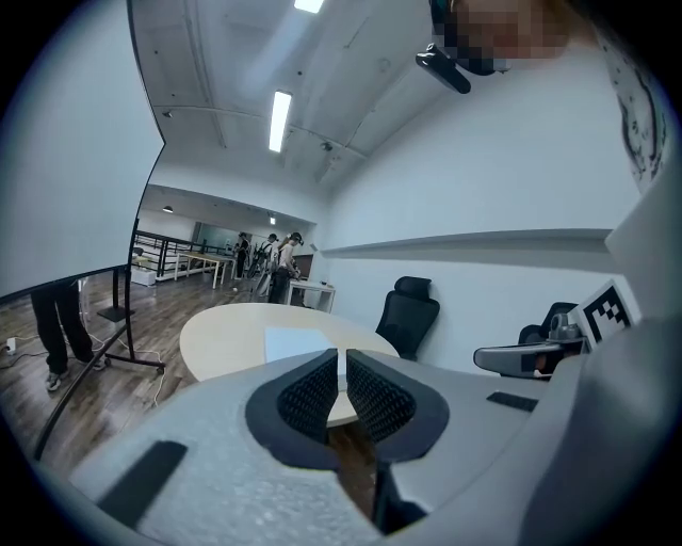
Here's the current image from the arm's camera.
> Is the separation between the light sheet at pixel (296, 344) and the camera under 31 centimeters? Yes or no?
No.
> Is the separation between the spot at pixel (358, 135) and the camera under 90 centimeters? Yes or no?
No.
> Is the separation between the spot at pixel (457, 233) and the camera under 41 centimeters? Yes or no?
No.
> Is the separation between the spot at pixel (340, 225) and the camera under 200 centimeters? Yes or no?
No.
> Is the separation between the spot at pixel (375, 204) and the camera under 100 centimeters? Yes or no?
No.
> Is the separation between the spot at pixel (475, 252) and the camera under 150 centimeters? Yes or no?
Yes.
